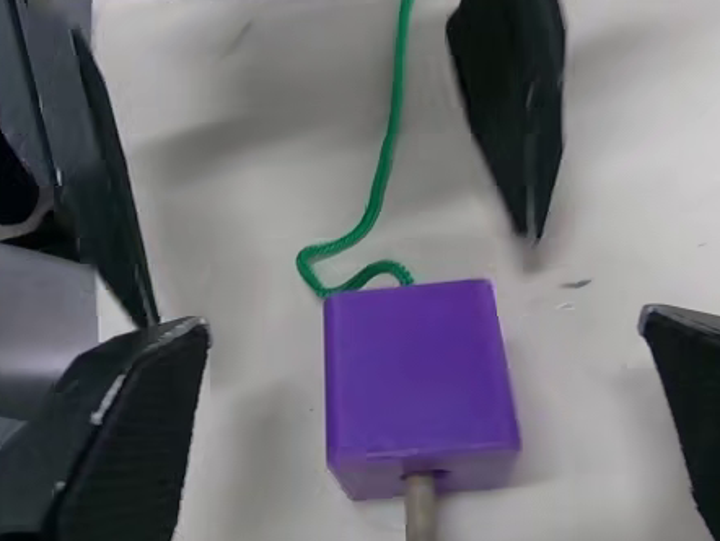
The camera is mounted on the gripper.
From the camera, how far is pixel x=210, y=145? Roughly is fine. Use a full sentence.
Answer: The z-distance from the camera to pixel x=210, y=145 is 0.16 metres.
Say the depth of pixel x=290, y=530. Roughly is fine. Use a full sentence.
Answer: In camera coordinates, pixel x=290, y=530 has a depth of 0.11 metres.
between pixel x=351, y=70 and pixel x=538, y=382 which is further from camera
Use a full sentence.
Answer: Depth comparison of pixel x=351, y=70 and pixel x=538, y=382: the farther is pixel x=351, y=70.
